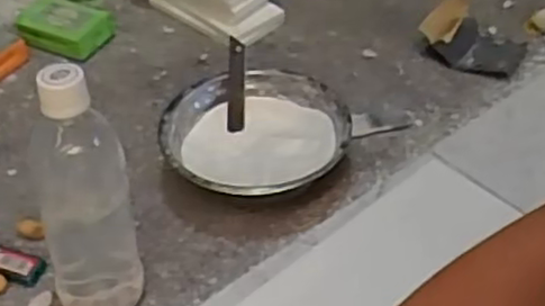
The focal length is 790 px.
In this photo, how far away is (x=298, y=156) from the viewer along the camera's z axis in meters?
0.693

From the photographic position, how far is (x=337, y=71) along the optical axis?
0.838 m

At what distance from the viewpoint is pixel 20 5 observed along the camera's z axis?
970 mm

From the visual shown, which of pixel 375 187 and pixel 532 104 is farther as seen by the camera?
pixel 532 104

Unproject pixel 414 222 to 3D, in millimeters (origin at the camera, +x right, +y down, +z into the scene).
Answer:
(118, 58, 664)

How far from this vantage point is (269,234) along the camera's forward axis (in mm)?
662

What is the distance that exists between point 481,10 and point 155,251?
0.514 m

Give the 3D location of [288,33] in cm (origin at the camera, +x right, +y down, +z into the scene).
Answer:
(1.8, -13.8, 90.3)

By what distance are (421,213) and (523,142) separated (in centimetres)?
14.1

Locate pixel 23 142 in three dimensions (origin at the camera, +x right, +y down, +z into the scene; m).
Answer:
(-0.247, -0.011, 0.770)

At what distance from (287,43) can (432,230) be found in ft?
1.049

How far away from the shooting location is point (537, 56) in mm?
858

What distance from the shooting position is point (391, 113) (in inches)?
31.10

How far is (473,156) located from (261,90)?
208 mm

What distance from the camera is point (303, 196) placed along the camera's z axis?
27.53 inches

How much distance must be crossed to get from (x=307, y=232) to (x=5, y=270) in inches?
9.79

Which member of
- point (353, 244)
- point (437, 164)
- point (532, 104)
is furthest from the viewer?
point (532, 104)

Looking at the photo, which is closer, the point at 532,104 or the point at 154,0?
the point at 532,104

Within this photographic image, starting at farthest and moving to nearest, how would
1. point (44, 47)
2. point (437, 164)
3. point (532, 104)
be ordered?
1. point (44, 47)
2. point (532, 104)
3. point (437, 164)

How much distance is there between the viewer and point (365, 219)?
65.8 centimetres

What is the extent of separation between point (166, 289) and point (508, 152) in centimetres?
33.7

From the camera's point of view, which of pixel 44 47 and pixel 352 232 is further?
pixel 44 47

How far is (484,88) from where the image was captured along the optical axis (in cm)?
81.3
